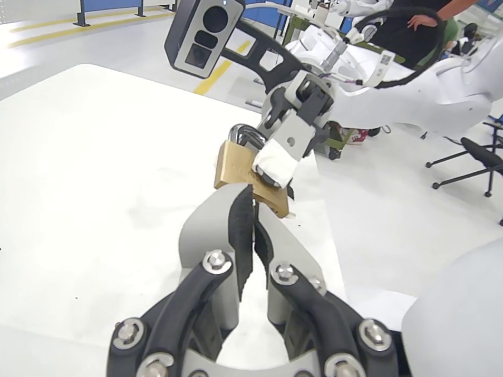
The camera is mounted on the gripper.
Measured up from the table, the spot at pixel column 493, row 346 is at 3.2 in.
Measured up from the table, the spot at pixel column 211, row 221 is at 7.2 in.
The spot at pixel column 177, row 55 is 7.8 in above the table.
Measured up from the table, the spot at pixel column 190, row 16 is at 8.9 in.
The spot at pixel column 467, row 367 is 1.8 in above the table.
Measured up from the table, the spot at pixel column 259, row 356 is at 0.0 in.
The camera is 10.1 in above the table.
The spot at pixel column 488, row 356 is 2.8 in above the table.
